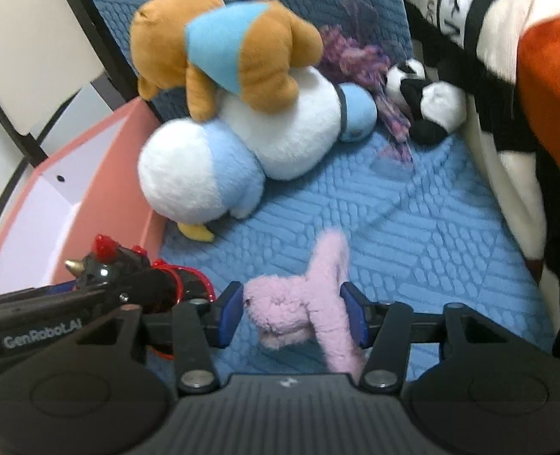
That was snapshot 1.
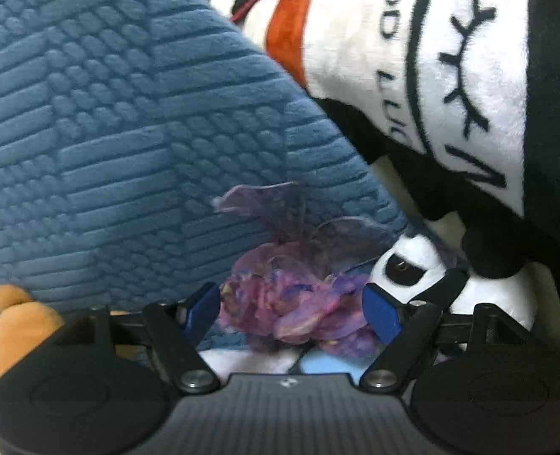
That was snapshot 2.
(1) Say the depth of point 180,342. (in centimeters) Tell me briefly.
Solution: About 7.2 cm from the camera.
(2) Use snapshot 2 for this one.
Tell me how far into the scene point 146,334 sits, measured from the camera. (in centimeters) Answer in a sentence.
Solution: It's roughly 8.0 cm from the lens.
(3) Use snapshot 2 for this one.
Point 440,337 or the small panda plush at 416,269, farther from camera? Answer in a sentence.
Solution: The small panda plush at 416,269, it's more distant.
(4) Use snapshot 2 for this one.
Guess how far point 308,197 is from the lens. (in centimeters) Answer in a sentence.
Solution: It's about 16.9 cm away.
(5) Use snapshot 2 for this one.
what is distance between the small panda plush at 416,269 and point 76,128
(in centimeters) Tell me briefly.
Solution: Roughly 18.8 cm in a straight line.
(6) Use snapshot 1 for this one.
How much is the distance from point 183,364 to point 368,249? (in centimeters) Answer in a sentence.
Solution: It comes to 20.7 cm.
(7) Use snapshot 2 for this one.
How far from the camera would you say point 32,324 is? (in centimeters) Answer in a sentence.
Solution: It's about 13.5 cm away.
